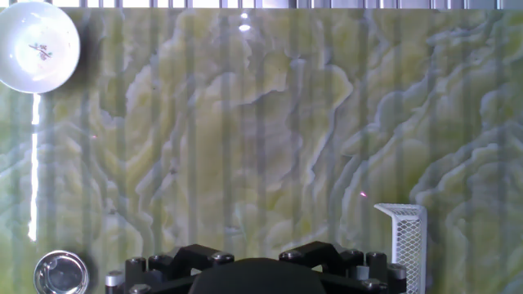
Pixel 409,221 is 6.5 centimetres above the table.
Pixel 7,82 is 2.1 centimetres above the table.
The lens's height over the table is 42.8 centimetres.
